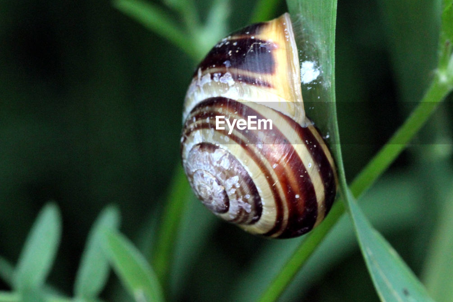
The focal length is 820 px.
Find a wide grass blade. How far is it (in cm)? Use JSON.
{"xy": [388, 269], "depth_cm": 7.0}
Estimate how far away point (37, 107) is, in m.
0.137
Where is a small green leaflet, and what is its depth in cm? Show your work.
Location: (39, 249)
Endpoints: (20, 290), (55, 205)
Size in pixels = √((55 − 20)² + (290 − 205)²) = 92 px
Real size ≈ 1.0 cm
Distance from the camera = focal length × real size ÷ size in pixels = 820 × 1.0 ÷ 92 = 8.9 cm
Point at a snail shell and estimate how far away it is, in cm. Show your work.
Location: (263, 155)
Endpoints: (236, 32), (276, 236)
Size in pixels = √((276 − 236)² + (236 − 32)²) = 208 px
Real size ≈ 1.9 cm
Distance from the camera = focal length × real size ÷ size in pixels = 820 × 1.9 ÷ 208 = 7.5 cm
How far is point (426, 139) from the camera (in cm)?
10.1
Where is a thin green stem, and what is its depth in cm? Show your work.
Location: (169, 226)
Endpoints: (160, 284), (181, 167)
Size in pixels = √((181 − 160)² + (284 − 167)²) = 119 px
Real size ≈ 1.5 cm
Distance from the camera = focal length × real size ÷ size in pixels = 820 × 1.5 ÷ 119 = 10.3 cm
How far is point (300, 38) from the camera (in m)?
0.074
